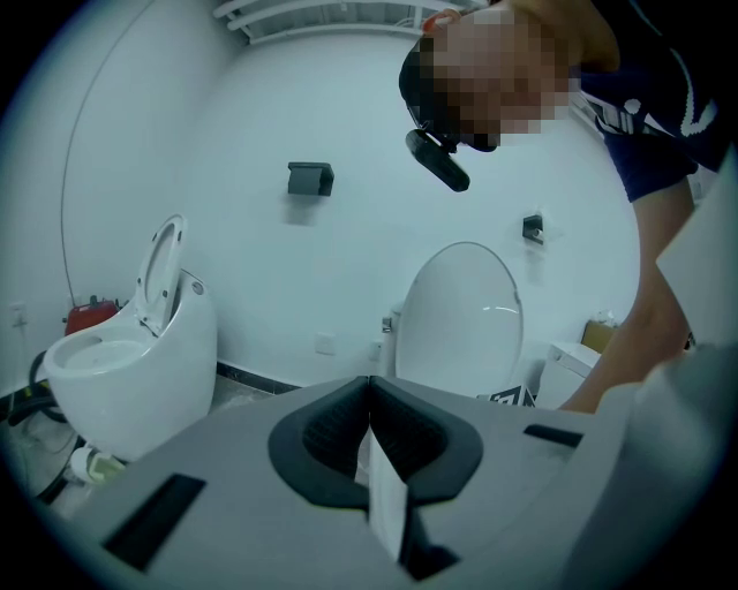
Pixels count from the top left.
farther of the lid at (x=462, y=317) and point (x=408, y=217)	point (x=408, y=217)
point (x=239, y=219) depth estimate	75.6 centimetres
3D dist point (x=258, y=337) to the lid at (x=462, y=317)	94.2 centimetres
point (x=258, y=337) depth	82.1 centimetres
